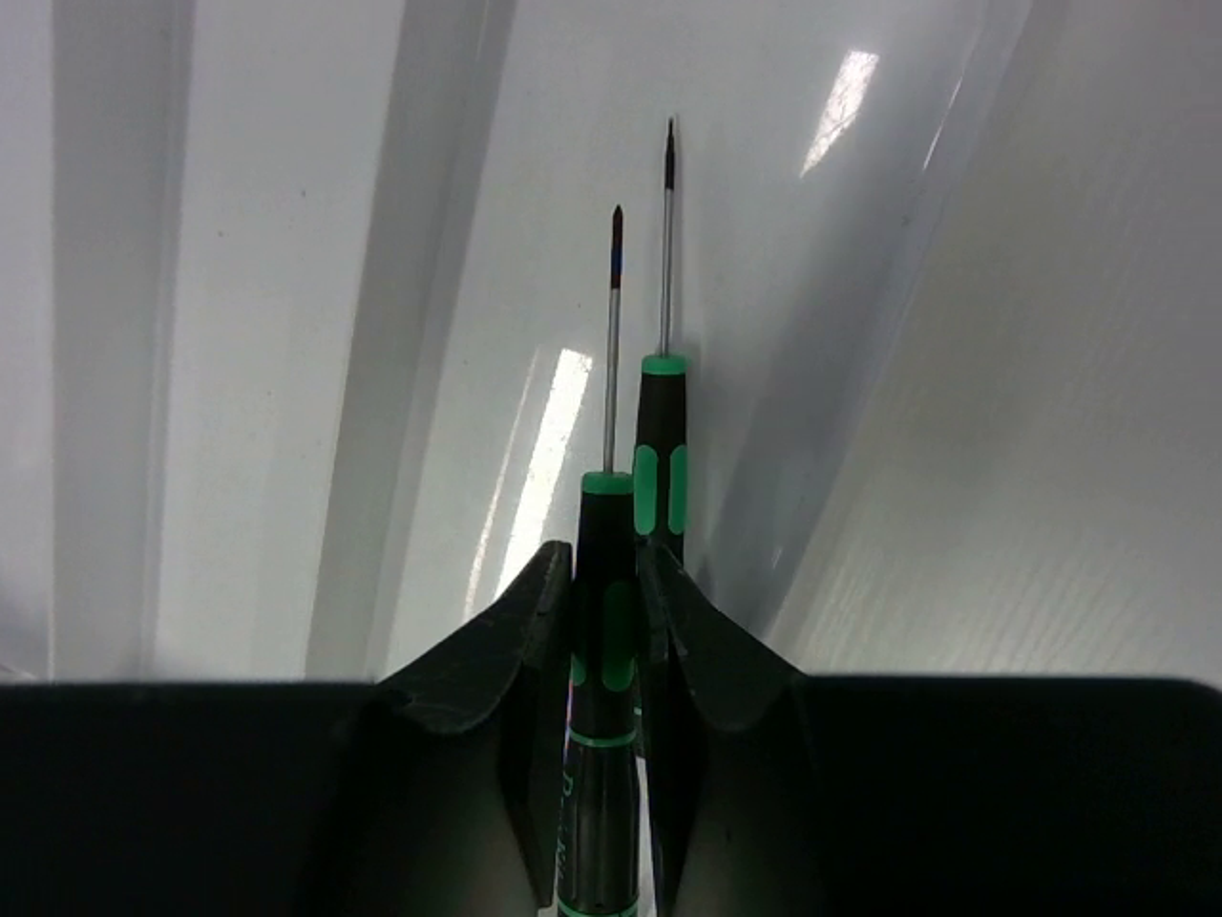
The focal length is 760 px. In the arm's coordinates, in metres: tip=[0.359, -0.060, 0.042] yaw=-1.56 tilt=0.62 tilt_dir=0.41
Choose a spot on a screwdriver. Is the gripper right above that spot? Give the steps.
Screwdriver: pixel (604, 501)
Where the gripper would land: (604, 560)
Error right in the image ≈ 0.002 m
Error up in the image ≈ 0.015 m
Image right, in the arm's axes = (cos(yaw), sin(yaw)) = (cos(-1.56), sin(-1.56)) = (0.011, -1.000)
Image up, in the arm's axes = (-sin(yaw), cos(yaw)) = (1.000, 0.011)
Move = error right * image right + error up * image up = 0.002 * (0.011, -1.000) + 0.015 * (1.000, 0.011) = (0.015, -0.002) m
Goal = tip + move = (0.359, -0.060) + (0.015, -0.002) = (0.374, -0.062) m
Length of the move = sqrt(0.015^2 + (-0.002)^2) = 0.015 m
Lined up (within 0.02 m)? 0.015 < 0.02, so yes
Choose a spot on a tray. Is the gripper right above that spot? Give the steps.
Tray: pixel (231, 323)
Where the gripper would land: (604, 560)
Error right in the image ≈ -0.114 m
Error up in the image ≈ 0.041 m
Image right, in the arm's axes = (cos(yaw), sin(yaw)) = (cos(-1.56), sin(-1.56)) = (0.011, -1.000)
Image up, in the arm's axes = (-sin(yaw), cos(yaw)) = (1.000, 0.011)
Move = error right * image right + error up * image up = -0.114 * (0.011, -1.000) + 0.041 * (1.000, 0.011) = (0.040, 0.114) m
Goal = tip + move = (0.359, -0.060) + (0.040, 0.114) = (0.399, 0.054) m
Length of the move = sqrt(0.040^2 + 0.114^2) = 0.121 m
Lined up (within 0.02 m)? 0.121 >= 0.02, so no
